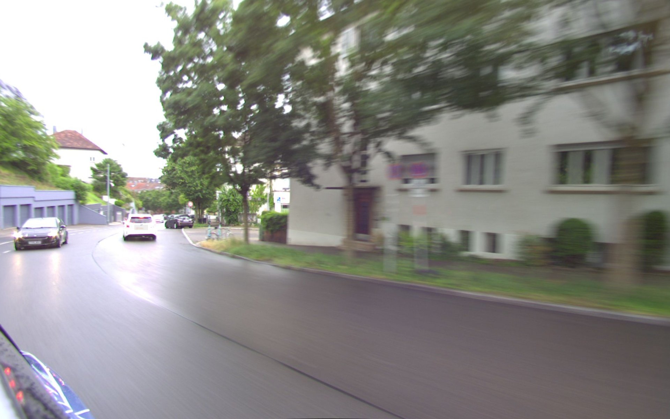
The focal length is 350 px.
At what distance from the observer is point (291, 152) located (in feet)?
37.7

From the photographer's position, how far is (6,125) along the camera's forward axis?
3759 centimetres

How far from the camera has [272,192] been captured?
139 feet

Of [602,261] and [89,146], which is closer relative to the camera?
[602,261]

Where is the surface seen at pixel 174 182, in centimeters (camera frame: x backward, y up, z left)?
(-3903, 277, 1739)

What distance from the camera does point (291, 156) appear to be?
11.8m

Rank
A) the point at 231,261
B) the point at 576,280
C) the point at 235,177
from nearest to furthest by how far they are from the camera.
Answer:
the point at 576,280, the point at 231,261, the point at 235,177

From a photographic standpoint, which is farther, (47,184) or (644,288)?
(47,184)

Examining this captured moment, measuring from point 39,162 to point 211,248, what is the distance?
41.6 meters

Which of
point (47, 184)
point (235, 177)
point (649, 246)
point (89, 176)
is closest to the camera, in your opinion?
point (649, 246)

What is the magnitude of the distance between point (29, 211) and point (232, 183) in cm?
3367

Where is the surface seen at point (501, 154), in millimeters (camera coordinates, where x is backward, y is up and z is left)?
(-12810, 1939, -6314)

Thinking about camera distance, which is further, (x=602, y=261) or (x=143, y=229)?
(x=143, y=229)

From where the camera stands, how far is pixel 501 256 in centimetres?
1131

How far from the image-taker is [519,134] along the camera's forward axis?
10.9 m

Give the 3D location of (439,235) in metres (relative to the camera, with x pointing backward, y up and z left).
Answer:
(-12.80, -0.98, -4.04)

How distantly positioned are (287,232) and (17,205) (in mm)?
30887

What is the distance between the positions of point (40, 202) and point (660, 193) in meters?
49.3

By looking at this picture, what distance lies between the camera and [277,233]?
20059 mm

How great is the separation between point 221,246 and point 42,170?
1657 inches

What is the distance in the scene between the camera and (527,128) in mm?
10715

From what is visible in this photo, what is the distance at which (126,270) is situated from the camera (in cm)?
982

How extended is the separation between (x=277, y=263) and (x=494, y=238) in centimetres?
722
